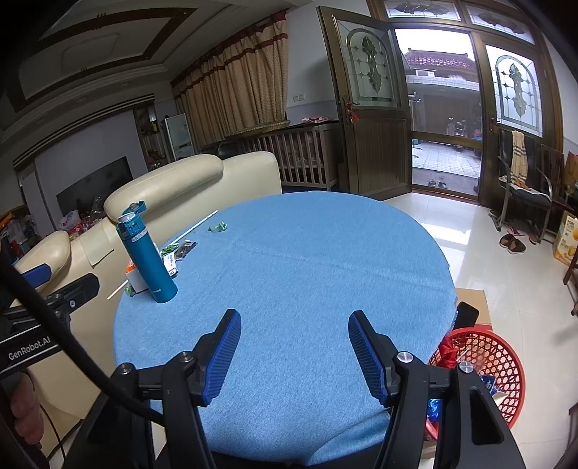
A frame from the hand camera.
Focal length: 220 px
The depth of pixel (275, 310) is 0.393 metres.
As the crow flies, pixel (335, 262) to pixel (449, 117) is 2.681 metres.
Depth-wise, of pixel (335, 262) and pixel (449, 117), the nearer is pixel (335, 262).
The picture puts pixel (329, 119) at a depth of 2.014 metres.
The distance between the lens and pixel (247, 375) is 0.287 metres.
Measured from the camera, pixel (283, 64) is 2.170 metres away.
